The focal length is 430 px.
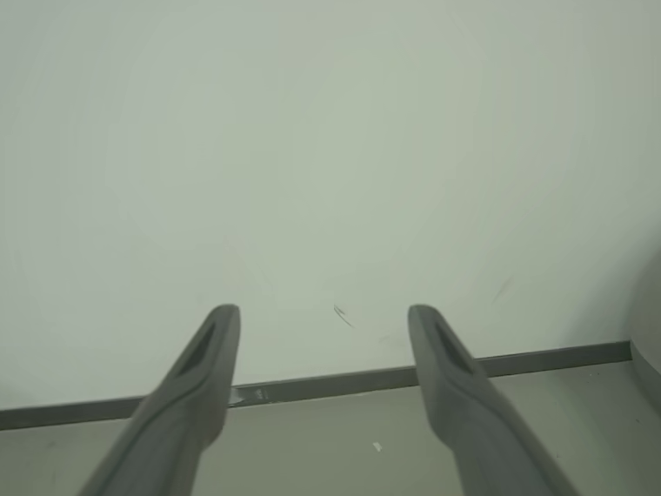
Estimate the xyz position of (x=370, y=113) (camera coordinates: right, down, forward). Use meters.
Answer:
(0.047, -0.158, 0.504)

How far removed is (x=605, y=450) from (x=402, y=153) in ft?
1.650

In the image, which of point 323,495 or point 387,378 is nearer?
point 323,495

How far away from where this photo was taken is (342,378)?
0.699 metres

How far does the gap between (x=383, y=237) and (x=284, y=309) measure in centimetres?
18.0

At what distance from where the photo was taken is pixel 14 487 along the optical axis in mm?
595

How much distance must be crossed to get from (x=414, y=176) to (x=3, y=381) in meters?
0.710

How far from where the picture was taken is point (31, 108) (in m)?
0.480

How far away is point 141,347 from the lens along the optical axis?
2.124 feet

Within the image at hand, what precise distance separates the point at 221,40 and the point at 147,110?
0.117 meters

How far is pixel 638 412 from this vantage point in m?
0.627

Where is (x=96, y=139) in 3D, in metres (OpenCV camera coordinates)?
(-0.275, -0.128, 0.501)

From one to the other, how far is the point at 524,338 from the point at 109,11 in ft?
2.347

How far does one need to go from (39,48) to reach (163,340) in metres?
0.408

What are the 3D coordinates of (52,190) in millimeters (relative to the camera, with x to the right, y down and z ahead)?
(-344, -72, 526)

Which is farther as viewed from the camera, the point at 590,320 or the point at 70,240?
the point at 590,320

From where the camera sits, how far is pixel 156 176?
526 millimetres

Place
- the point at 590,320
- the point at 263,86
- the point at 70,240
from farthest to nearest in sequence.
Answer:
the point at 590,320, the point at 70,240, the point at 263,86

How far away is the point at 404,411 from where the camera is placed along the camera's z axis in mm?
672

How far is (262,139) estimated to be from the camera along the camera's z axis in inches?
20.17

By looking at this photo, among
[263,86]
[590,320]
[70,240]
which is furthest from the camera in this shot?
[590,320]

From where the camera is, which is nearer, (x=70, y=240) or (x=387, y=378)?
(x=70, y=240)

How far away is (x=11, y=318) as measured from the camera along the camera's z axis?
60.9 cm
